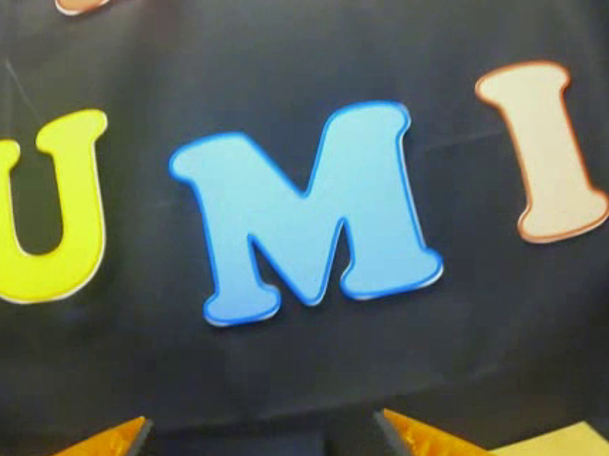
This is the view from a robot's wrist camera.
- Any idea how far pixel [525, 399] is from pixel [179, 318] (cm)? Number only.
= 56.8
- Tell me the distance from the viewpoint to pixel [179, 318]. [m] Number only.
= 0.629
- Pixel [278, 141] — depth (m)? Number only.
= 0.627
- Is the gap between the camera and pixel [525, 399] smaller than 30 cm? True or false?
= false
